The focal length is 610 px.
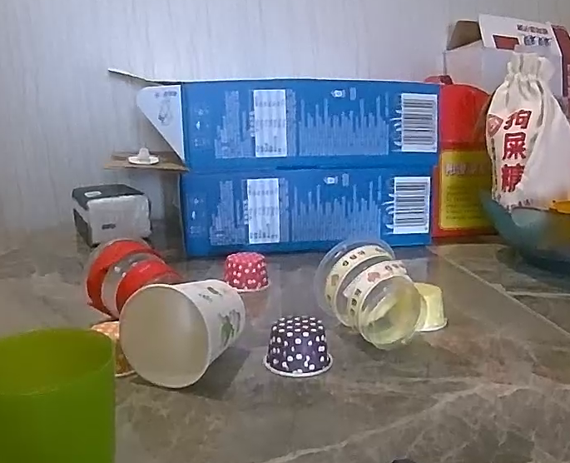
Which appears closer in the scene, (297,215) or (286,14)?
(297,215)

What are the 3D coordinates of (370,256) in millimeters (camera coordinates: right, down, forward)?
(67, 18, 480)

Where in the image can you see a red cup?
(127, 281)

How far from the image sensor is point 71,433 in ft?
0.806

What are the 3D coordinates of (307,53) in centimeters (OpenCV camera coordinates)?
(4.1, -28.1, 96.0)

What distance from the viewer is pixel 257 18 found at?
3.060 ft

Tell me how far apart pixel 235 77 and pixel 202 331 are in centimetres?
63.2

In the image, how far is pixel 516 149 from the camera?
2.135ft

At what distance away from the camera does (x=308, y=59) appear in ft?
3.157

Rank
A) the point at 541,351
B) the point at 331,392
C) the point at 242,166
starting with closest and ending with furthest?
the point at 331,392 < the point at 541,351 < the point at 242,166

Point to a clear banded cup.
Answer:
(363, 282)

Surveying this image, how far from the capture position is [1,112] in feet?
2.863

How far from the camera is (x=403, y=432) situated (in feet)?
1.139

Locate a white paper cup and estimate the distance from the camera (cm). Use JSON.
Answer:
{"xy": [184, 328], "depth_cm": 39.6}

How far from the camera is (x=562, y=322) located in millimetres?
513

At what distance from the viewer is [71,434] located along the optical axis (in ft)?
0.808

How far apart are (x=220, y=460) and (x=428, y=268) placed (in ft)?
1.353

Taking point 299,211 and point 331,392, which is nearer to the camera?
point 331,392

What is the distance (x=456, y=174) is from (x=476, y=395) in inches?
17.78

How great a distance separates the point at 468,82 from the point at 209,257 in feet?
1.709
